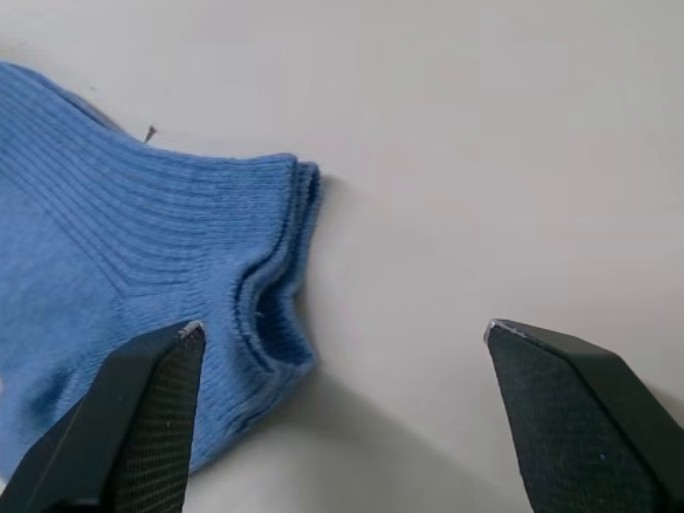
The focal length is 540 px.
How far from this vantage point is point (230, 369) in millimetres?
123

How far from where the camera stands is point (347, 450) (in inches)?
4.59

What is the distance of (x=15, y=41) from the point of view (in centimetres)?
24.1

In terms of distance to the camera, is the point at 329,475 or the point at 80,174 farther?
the point at 80,174

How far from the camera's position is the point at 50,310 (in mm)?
156

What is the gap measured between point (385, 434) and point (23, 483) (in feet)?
0.248

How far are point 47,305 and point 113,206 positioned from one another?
0.120ft

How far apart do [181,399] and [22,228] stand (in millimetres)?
129

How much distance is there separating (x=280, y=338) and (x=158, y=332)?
0.045m

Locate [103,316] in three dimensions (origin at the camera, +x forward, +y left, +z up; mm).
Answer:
(150, 69, -17)

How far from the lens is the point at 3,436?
5.47 inches

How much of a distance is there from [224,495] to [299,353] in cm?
3.7

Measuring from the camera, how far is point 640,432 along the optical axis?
6.4 centimetres

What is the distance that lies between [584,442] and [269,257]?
8.7 cm

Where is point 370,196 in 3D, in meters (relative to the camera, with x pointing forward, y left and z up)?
(0.143, -0.007, 0.016)

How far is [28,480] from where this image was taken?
0.187 ft

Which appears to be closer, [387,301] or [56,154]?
[387,301]

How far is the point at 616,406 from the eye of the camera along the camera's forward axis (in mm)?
67

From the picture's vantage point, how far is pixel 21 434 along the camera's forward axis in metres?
0.138

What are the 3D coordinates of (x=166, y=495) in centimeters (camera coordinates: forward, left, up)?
(7.3, 2.5, -3.4)

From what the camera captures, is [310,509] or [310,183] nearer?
[310,509]
